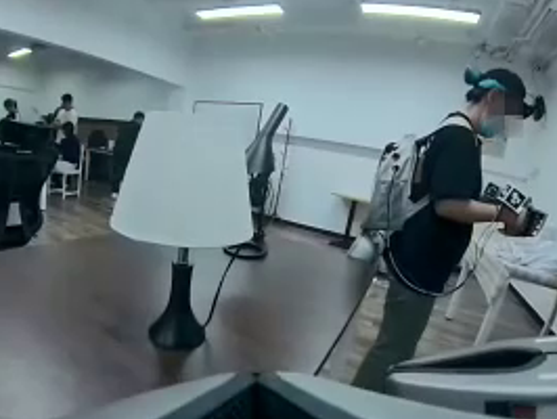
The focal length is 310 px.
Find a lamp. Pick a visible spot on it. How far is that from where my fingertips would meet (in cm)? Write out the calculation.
Where the fingertips would meet: pixel (272, 361), depth ≈ 11.0 cm
Lamp: pixel (185, 181), depth ≈ 40.0 cm
Ahead = object depth − fingertip depth = 40.0 − 11.0 = 29.0 cm
Right of the fingertips ≈ -9.2 cm
Down from the fingertips ≈ -9.9 cm
Distance = √(ahead² + right² + down²) = √(29.0² + (-9.2)² + (-9.9)²) = 32.0 cm
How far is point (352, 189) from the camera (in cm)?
412.8
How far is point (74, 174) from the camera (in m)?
4.539
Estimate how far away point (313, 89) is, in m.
4.123
